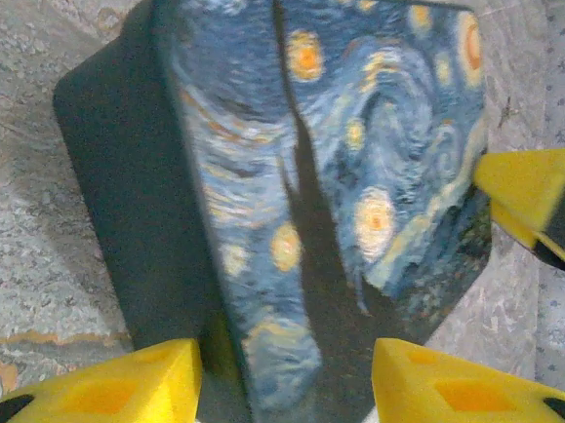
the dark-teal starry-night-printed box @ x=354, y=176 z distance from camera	0.112 m
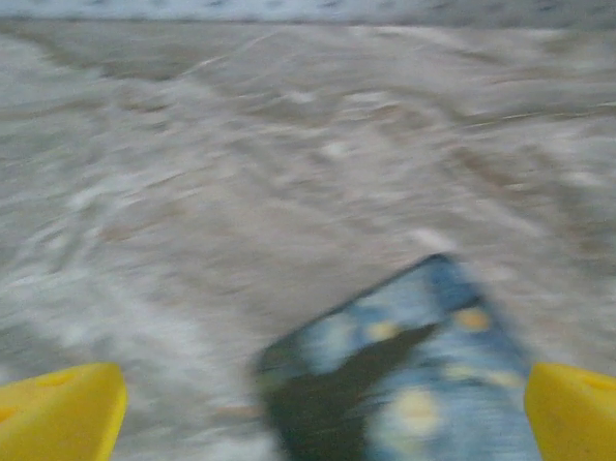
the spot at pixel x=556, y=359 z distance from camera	0.270 m
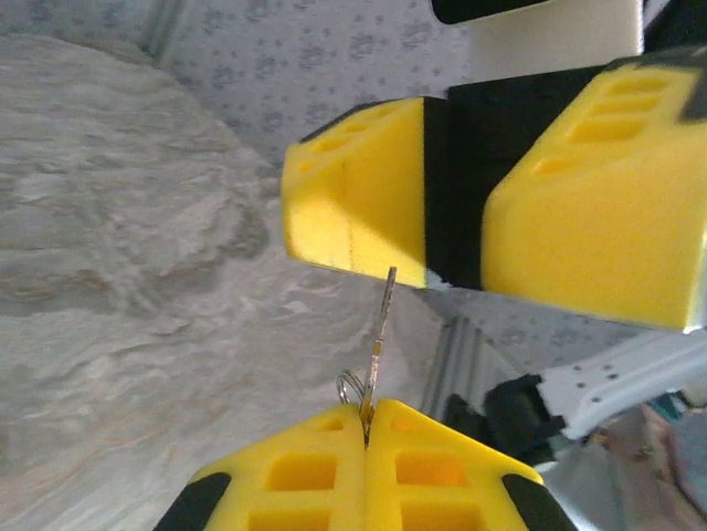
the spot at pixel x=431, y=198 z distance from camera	0.138 m
